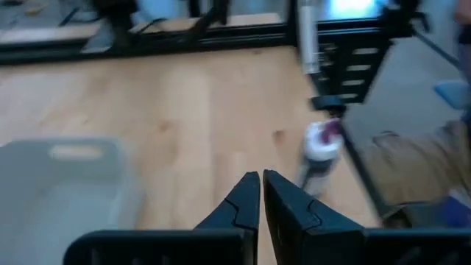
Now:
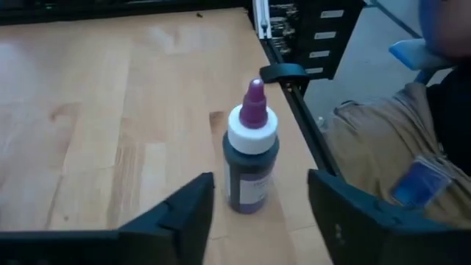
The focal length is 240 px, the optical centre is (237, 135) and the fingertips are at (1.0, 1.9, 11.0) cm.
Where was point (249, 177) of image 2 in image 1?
[318, 176]
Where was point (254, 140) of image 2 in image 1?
[323, 152]
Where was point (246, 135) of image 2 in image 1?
[318, 149]
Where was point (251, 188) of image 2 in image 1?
[317, 183]
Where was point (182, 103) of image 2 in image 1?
[251, 123]
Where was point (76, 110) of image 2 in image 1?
[176, 125]
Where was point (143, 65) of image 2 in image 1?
[218, 92]
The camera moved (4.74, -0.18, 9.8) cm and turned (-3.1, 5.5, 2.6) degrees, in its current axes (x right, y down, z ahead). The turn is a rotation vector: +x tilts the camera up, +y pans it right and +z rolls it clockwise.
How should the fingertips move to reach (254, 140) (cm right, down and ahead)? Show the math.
Same point in image 1: (323, 152)
Lens distortion: small
Without the rotation = (323, 152) rotated by (3.1, -5.5, -2.6) degrees = (298, 135)
Parallax in x = 298 − 254 = 44 px
Pixels from centre = 298 − 237 = 61 px
Depth = (focal length × move right − pixels from centre × move ahead) ÷ parallax = (240 × 4.74 − 61 × 9.8) ÷ 44 = (1137.6 − 597.8) ÷ 44 = 539.8 ÷ 44 = 12.3 cm
Right of the camera = (x − centre x) × depth ÷ focal length = (254 − 237) × 12.3 ÷ 240 = 0.9 cm
Down from the camera = (y − centre y) × depth ÷ focal length = (140 − 135) × 12.3 ÷ 240 = 0.3 cm
Offset = (right, down, depth) − fingertips = (0.9, 0.3, 12.3) − (1.0, 1.9, 11.0) = (-0.1, -1.6, 1.3) cm
Between the fingers? no
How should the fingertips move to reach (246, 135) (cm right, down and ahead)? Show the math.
Same point in image 1: (318, 149)
Lens distortion: small
Without the rotation = (318, 149) rotated by (3.1, -5.5, -2.6) degrees = (293, 133)
Parallax in x = 293 − 246 = 47 px
Pixels from centre = 293 − 237 = 56 px
Depth = (focal length × move right − pixels from centre × move ahead) ÷ parallax = (240 × 4.74 − 56 × 9.8) ÷ 47 = (1137.6 − 548.8) ÷ 47 = 588.8 ÷ 47 = 12.5 cm
Right of the camera = (x − centre x) × depth ÷ focal length = (246 − 237) × 12.5 ÷ 240 = 0.5 cm
Down from the camera = (y − centre y) × depth ÷ focal length = (135 − 135) × 12.5 ÷ 240 = 0.0 cm
Offset = (right, down, depth) − fingertips = (0.5, 0.0, 12.5) − (1.0, 1.9, 11.0) = (-0.5, -1.9, 1.5) cm
Between the fingers? no
